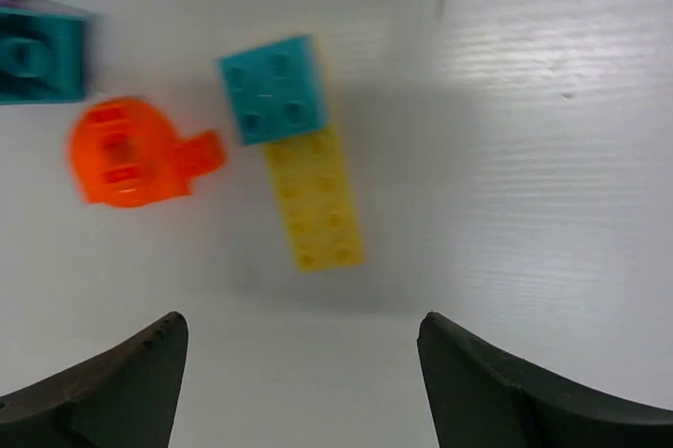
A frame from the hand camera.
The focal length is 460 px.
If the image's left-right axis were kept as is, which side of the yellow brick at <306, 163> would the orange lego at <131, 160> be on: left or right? left
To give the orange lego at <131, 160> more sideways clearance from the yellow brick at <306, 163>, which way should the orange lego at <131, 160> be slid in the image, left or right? left
